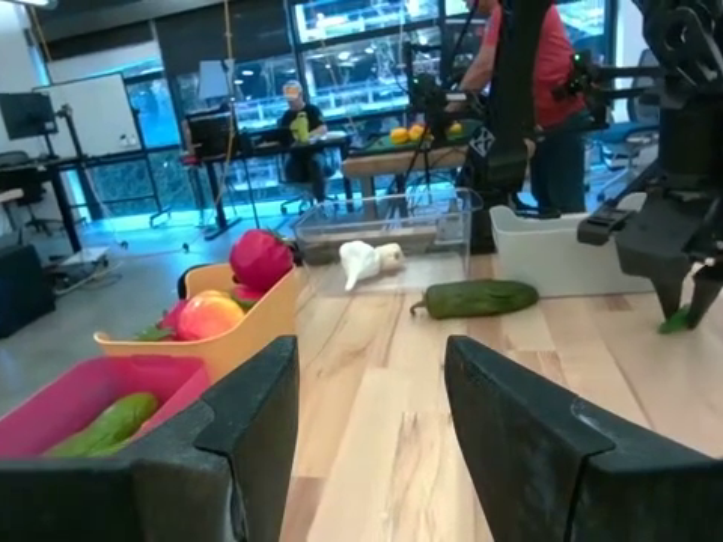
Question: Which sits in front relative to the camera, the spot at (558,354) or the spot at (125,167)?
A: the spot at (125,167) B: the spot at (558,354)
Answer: B

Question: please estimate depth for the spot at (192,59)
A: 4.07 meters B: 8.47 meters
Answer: A

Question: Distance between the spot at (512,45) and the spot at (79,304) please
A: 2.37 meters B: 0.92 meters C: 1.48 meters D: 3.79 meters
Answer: D

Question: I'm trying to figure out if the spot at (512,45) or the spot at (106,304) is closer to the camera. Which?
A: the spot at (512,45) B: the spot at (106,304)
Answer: A

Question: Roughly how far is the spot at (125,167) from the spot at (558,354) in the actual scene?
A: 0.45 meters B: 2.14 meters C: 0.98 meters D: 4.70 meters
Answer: D

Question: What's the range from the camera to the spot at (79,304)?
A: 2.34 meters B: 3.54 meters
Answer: B

